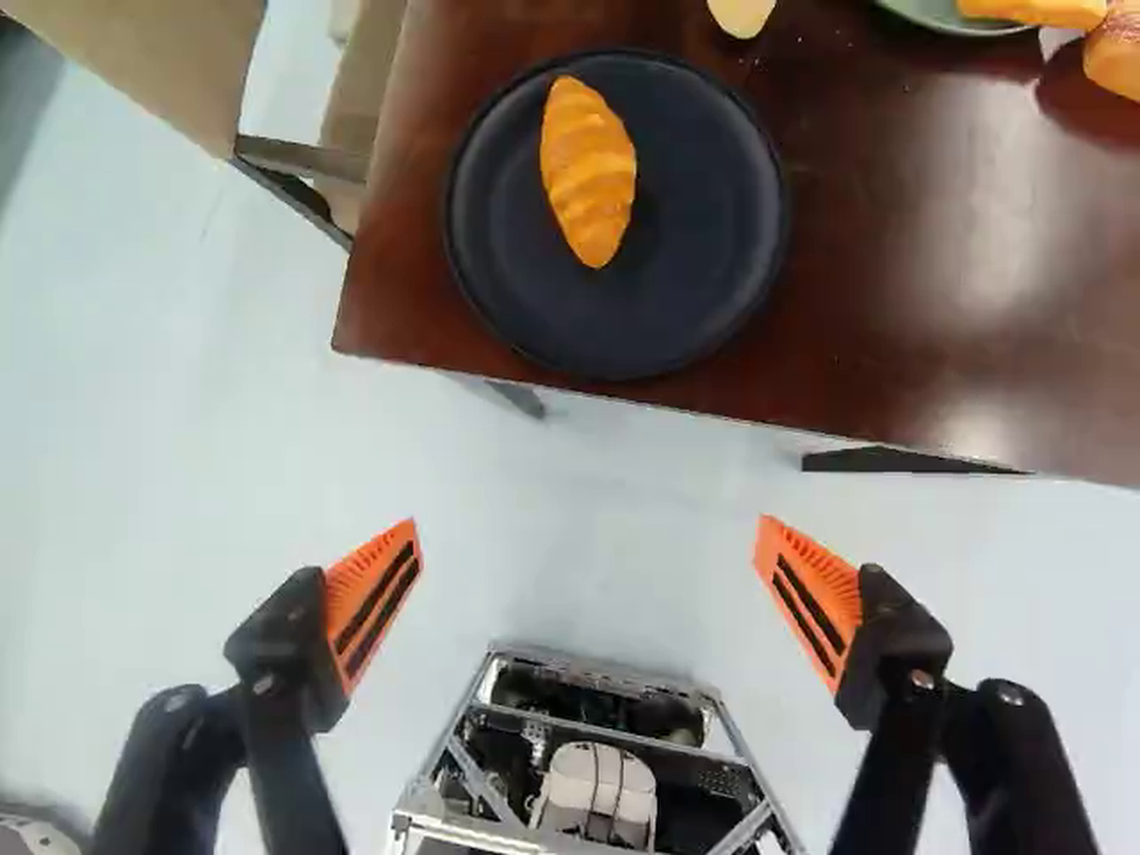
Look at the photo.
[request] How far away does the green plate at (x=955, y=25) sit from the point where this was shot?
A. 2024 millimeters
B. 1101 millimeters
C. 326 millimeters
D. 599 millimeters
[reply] C. 326 millimeters
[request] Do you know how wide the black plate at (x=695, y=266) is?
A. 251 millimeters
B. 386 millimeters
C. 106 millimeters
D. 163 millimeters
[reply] A. 251 millimeters
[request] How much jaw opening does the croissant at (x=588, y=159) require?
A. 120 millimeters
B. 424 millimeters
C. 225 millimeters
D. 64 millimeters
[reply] D. 64 millimeters
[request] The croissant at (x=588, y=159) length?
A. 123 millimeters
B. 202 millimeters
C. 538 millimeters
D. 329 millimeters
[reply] A. 123 millimeters
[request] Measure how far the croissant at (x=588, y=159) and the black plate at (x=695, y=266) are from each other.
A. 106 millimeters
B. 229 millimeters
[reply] A. 106 millimeters
